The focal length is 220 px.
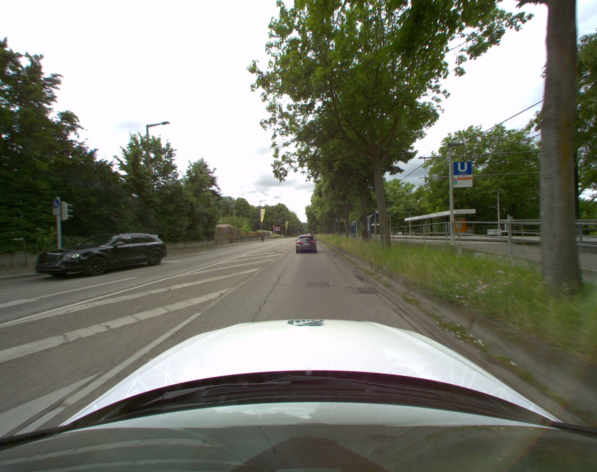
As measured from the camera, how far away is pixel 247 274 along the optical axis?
8.21 m

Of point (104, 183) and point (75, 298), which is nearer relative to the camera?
point (75, 298)

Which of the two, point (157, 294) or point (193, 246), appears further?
point (193, 246)

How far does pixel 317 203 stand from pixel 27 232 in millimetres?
28975

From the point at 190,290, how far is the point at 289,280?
2.88 m

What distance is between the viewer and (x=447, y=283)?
12.9 ft

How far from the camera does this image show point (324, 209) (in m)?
32.5

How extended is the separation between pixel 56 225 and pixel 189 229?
45.9ft

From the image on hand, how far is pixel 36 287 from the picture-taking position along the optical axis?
6.76 m

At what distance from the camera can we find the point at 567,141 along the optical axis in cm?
334

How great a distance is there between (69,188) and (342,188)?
66.4ft

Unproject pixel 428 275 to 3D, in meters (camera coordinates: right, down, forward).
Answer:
(2.54, 0.82, 4.52)

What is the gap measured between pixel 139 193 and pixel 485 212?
3625 centimetres

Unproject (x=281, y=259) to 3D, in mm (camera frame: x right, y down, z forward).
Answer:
(-1302, 1488, 13824)

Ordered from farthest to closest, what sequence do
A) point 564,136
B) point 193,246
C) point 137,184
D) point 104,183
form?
point 193,246 > point 137,184 > point 104,183 > point 564,136

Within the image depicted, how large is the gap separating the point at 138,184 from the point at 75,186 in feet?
21.3

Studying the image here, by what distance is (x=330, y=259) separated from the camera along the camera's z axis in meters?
13.7

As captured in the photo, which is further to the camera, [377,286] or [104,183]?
[104,183]

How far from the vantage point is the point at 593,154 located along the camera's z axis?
13893 millimetres

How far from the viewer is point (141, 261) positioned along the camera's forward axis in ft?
36.8

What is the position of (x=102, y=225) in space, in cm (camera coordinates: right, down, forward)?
(-1295, -58, 1447)

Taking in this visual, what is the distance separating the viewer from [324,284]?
6829 mm

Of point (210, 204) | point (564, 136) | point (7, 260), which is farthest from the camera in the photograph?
point (210, 204)
